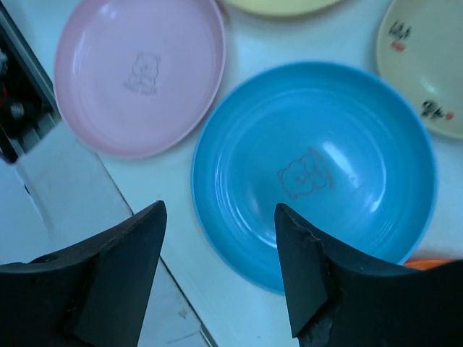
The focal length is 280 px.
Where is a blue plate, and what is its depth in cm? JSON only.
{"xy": [317, 137], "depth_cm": 25.6}
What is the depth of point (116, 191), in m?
0.315
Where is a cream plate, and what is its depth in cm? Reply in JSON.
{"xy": [420, 40], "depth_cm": 23.6}
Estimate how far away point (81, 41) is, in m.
0.319
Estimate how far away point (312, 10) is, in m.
0.245
